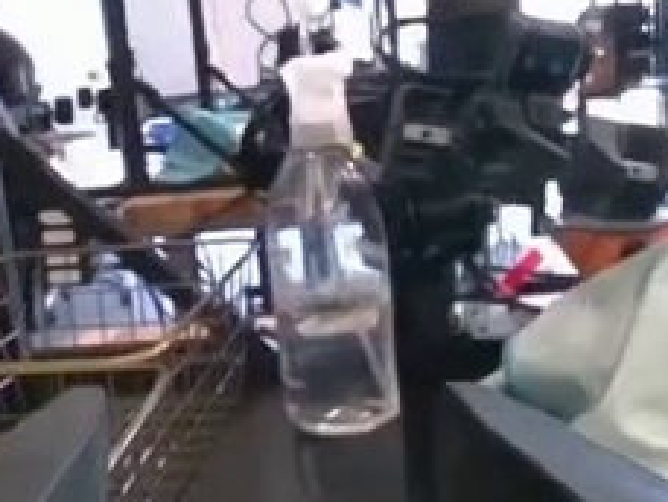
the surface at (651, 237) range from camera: 25 in
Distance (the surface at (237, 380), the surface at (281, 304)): 5 in
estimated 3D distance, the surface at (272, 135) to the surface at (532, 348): 17 in
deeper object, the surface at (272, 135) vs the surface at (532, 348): the surface at (272, 135)
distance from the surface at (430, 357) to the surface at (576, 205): 8 in
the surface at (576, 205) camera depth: 24 in
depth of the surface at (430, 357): 30 in
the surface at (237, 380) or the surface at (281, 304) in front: the surface at (281, 304)
